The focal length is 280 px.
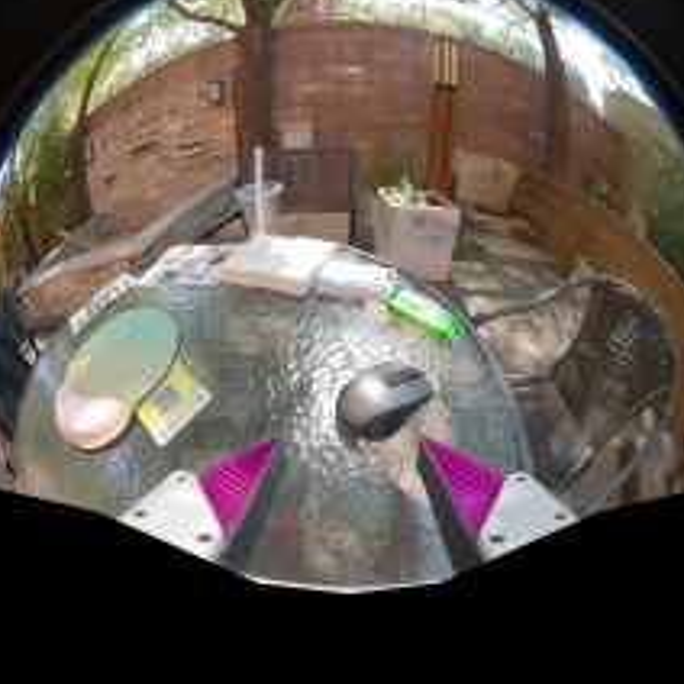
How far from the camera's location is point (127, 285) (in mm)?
428

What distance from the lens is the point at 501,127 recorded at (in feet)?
7.191

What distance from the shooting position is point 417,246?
5.204 ft

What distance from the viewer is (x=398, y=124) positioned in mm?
2386

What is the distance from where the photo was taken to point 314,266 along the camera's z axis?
1.312 feet

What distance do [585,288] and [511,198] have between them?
1720 mm

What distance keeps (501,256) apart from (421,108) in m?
1.915

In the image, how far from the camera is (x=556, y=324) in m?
1.565

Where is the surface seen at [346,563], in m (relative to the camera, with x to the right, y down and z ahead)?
(0.002, 0.163, 0.159)

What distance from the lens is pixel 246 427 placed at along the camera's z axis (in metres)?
0.246

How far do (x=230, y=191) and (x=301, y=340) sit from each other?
2.814 meters

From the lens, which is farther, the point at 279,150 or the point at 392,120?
the point at 392,120

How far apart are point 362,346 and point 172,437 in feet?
0.753

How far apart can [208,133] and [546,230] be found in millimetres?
3827

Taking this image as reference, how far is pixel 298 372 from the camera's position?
294mm

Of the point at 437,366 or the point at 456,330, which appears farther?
the point at 456,330

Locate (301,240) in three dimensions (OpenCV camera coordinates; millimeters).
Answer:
(-70, -175, 462)

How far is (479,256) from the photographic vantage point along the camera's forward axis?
2.137 meters

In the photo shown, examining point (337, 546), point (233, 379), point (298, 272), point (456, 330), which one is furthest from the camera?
point (298, 272)

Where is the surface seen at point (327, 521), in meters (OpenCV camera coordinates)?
(-0.012, 0.138, 0.185)

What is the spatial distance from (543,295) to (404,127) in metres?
2.895

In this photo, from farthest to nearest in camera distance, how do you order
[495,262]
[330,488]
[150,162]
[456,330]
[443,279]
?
[150,162], [495,262], [443,279], [456,330], [330,488]

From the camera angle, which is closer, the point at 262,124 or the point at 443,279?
the point at 443,279
